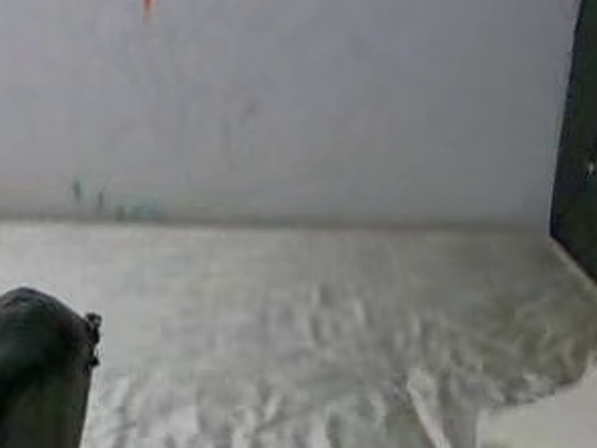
> Which is closer: the surface at 495,446, the surface at 352,276? Reply in plain English.
The surface at 495,446 is closer to the camera.
> I need to know which of the surface at 547,342 and the surface at 127,27 is farther from the camera. Reply in plain English.
Looks like the surface at 127,27.
> Judging from the image, how far is the surface at 127,27 from the surface at 264,286? Use meters. Reply in plain English.
I'd say 0.51 meters.
> How far does the surface at 210,304 lie from the point of view of this shot? Use meters. Reply in plain English.
About 1.15 meters.
> Distance of the surface at 264,286 from the lens? Use meters. Reply in plain English.
It's about 1.20 meters away.
> So how far away from us is the surface at 195,270 in this picture? Use meters. Reply in plain English.
Around 1.26 meters.
